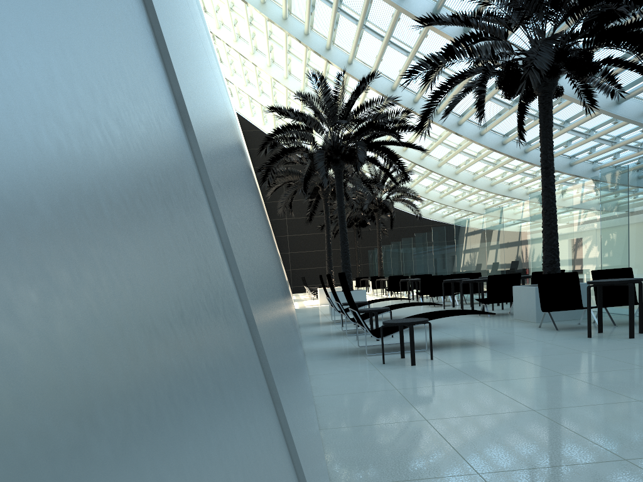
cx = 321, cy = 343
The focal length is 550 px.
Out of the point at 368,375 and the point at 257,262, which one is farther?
the point at 368,375

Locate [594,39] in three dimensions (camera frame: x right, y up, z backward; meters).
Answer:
(4.53, 5.03, -9.07)

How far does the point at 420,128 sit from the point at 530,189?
63.8 feet

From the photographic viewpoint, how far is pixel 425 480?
2.92m

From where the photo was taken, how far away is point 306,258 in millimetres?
40011

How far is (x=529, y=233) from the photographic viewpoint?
13.7 m

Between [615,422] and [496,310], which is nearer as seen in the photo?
[615,422]

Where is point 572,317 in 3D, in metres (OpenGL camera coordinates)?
(4.52, 0.45, -9.84)

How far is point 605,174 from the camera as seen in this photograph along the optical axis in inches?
377

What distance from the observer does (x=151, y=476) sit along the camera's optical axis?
393 mm

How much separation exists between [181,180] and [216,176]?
0.66 metres

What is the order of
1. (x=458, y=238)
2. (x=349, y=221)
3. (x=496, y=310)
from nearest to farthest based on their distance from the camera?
(x=496, y=310) → (x=458, y=238) → (x=349, y=221)

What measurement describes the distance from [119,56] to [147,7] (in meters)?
0.68

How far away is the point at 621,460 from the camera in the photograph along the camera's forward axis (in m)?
2.99

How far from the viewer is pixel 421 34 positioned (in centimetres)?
1618

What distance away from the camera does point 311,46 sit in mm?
20560

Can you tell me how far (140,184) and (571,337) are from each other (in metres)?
7.95

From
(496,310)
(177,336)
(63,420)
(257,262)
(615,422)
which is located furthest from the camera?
(496,310)

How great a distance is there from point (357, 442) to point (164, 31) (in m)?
2.77

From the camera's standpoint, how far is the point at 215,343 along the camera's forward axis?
829 mm

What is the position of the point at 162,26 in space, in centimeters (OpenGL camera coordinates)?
(-40, 79, -136)

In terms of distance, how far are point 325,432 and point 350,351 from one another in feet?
13.5

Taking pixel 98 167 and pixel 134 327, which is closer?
pixel 134 327
